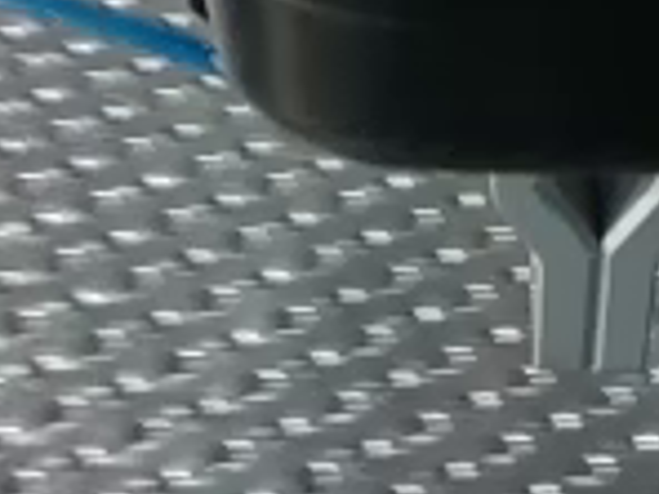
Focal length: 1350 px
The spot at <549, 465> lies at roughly 30cm from the camera.
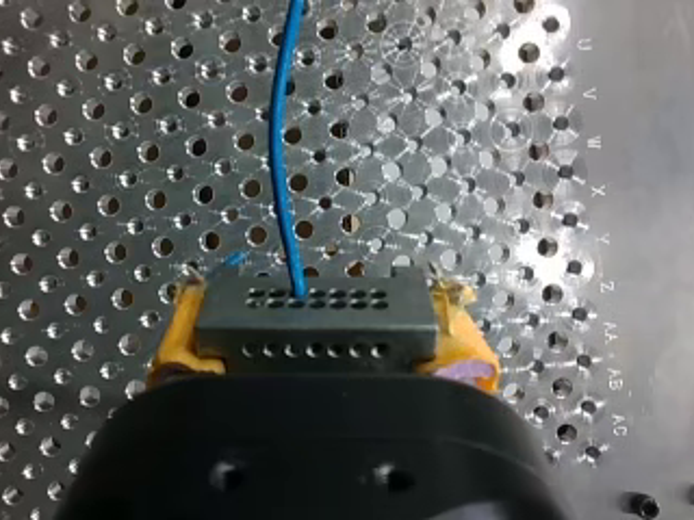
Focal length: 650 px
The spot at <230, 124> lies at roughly 27cm from the camera.
